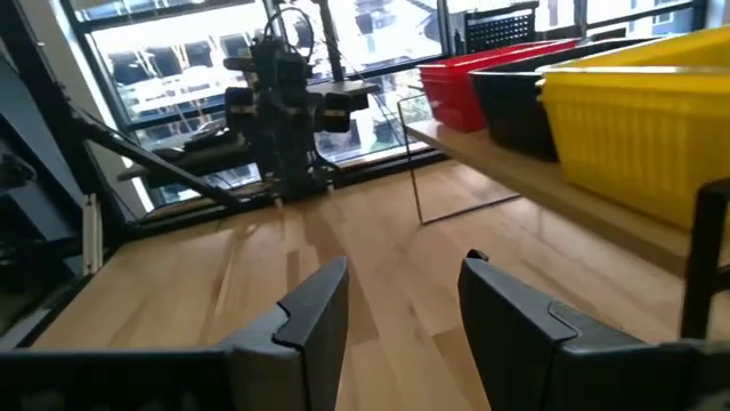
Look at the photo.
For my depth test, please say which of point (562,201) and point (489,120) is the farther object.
point (489,120)
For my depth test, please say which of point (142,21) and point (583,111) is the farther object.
point (142,21)
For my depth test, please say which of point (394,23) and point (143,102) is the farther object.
point (394,23)
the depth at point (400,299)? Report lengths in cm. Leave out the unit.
40.1
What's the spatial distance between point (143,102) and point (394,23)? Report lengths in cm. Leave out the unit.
237.6
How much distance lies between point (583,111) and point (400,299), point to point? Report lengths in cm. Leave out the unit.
26.8
